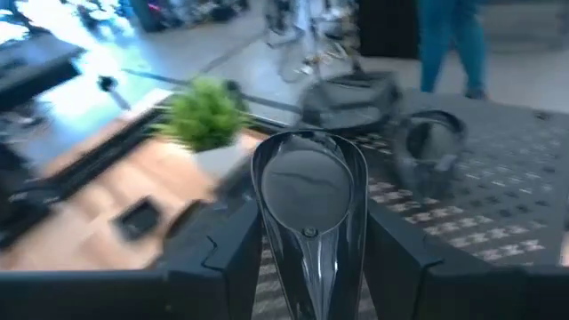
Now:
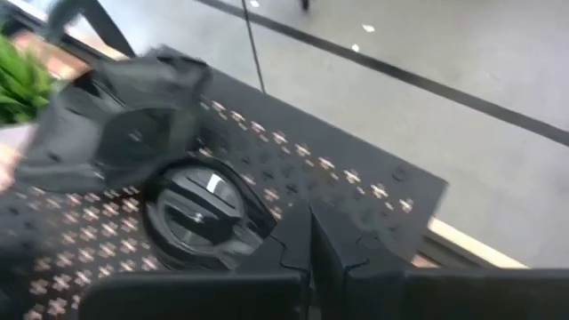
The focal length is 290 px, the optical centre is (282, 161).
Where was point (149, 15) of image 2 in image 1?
hidden
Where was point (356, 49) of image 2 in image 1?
hidden
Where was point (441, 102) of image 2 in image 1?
hidden
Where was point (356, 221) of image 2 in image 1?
[521, 140]
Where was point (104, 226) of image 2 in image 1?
hidden
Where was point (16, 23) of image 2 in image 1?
hidden
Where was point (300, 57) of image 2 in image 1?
hidden
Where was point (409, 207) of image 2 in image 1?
[558, 130]
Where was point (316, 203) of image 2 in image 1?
on the gripper
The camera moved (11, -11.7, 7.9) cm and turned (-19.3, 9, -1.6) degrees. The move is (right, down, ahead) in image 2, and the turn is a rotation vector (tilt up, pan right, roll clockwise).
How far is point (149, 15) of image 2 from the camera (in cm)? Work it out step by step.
Match in image 1: hidden, so can't triangulate
Depth by eye ≈ 174.2 cm
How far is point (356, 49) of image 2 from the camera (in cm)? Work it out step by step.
Match in image 1: hidden, so can't triangulate
Depth by eye ≈ 149.8 cm
